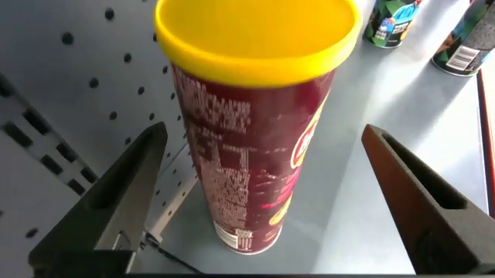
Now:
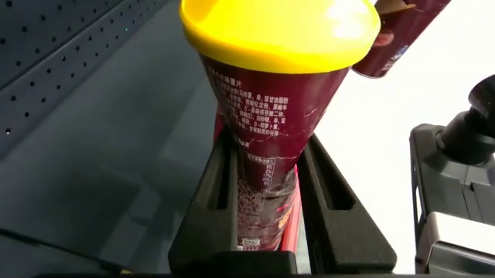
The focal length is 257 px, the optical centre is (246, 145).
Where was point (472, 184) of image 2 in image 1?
out of view
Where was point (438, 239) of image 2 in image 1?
out of view
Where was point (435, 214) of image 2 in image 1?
out of view
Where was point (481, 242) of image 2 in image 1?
out of view
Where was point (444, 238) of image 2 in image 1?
out of view
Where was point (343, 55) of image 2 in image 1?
moved
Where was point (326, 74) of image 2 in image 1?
on the gripper
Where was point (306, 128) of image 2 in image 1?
on the gripper
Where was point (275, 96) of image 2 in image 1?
on the gripper
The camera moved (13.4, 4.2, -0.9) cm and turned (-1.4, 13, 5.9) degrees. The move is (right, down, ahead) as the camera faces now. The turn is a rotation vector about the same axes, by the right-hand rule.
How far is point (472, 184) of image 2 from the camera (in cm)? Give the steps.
Match in image 1: out of view, so can't triangulate
Estimated depth ≈ 44.4 cm
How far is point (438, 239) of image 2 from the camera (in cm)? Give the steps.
Match in image 1: out of view, so can't triangulate
Estimated depth ≈ 38.9 cm
